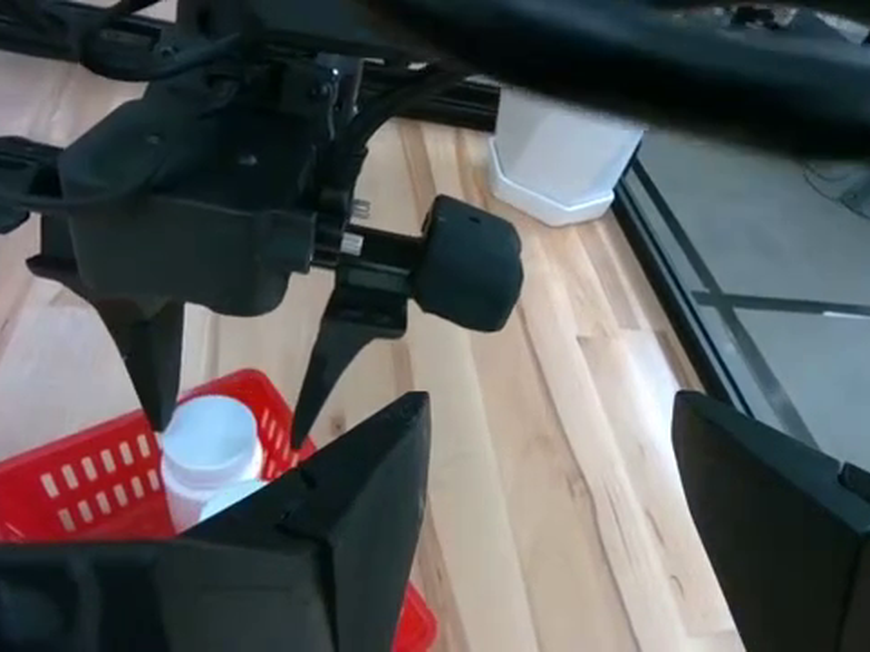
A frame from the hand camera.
**A gripper heading camera-right to come level with the bottle at (212, 451) halts here. Which error is this, overshot or stopped short?
A. overshot
B. stopped short**
A

**Placing a thin print of this photo face down on a lightbox and looking down through the paper, which side would the bottle at (212, 451) appear on: right or left?
A. left
B. right**
B

**Which way should the gripper drift, left or right, to bump into the red basket at (71, 491)?
A. left
B. right**
A

